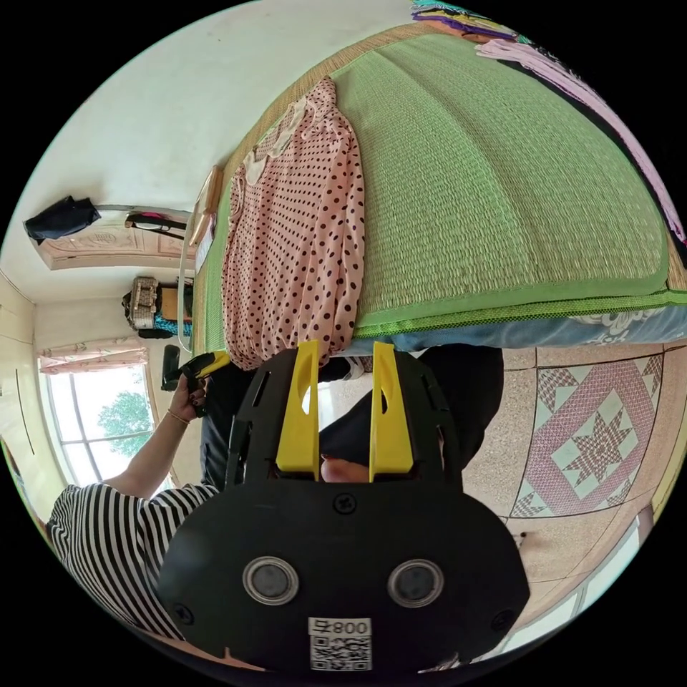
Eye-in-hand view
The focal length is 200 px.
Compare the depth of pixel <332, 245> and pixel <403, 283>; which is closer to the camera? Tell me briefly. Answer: Between pixel <403, 283> and pixel <332, 245>, the nearer to the camera turns out to be pixel <403, 283>.
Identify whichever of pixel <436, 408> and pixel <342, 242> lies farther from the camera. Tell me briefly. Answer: Of pixel <436, 408> and pixel <342, 242>, the one sitting further away is pixel <342, 242>.
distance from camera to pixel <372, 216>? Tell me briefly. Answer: From the lens, pixel <372, 216> is about 17.1 centimeters away.
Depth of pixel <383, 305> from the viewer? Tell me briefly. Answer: The distance between the lens and pixel <383, 305> is 16.7 centimeters.
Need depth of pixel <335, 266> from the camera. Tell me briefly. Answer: Pixel <335, 266> has a depth from the camera of 18.2 centimeters.
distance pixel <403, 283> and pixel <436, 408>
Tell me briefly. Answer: From pixel <403, 283> to pixel <436, 408> it is 11.2 centimeters.
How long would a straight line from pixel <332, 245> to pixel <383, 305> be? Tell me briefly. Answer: In the real scene, pixel <332, 245> and pixel <383, 305> are separated by 8.4 centimeters, point to point.
